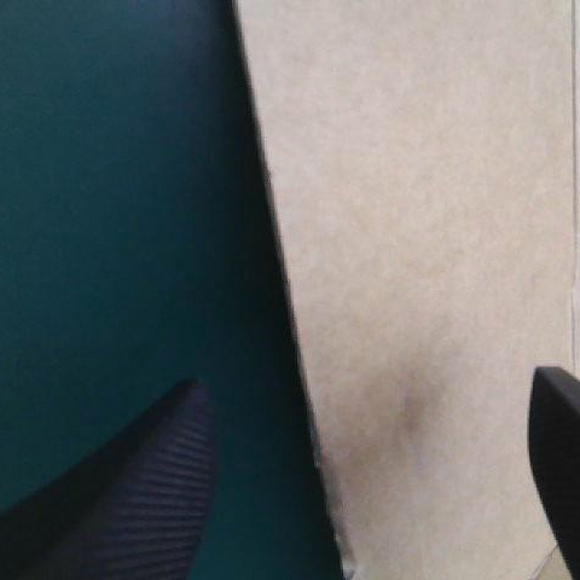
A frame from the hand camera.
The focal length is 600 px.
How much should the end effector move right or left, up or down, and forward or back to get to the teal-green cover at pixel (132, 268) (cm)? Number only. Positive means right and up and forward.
(-6, 2, 4)

